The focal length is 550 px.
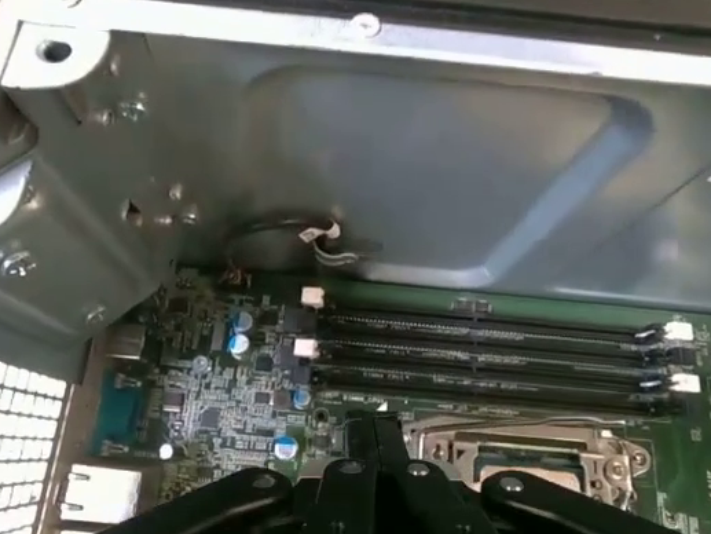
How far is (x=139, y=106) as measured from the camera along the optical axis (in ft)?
0.395

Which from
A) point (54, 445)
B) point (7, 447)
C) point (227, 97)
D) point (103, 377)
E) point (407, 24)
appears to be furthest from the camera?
point (103, 377)

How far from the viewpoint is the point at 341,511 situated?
9.7 cm

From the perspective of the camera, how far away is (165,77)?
0.114 metres

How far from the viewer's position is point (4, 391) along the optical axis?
0.455 ft

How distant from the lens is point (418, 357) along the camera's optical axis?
222mm

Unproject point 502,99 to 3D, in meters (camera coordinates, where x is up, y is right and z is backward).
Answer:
(0.037, 0.032, -0.121)

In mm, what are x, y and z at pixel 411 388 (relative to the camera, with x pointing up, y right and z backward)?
(-49, 22, -218)

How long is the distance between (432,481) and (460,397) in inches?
4.24

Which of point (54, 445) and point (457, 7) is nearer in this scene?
point (457, 7)

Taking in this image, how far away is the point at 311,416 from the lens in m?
0.212

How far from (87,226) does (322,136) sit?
61 millimetres

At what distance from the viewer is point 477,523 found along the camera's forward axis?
94mm

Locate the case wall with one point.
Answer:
(439, 165)

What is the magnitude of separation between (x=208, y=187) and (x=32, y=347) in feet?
0.223

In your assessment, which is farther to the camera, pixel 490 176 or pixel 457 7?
pixel 490 176

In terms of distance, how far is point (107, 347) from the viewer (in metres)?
0.190

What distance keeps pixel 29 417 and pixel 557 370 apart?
191 millimetres
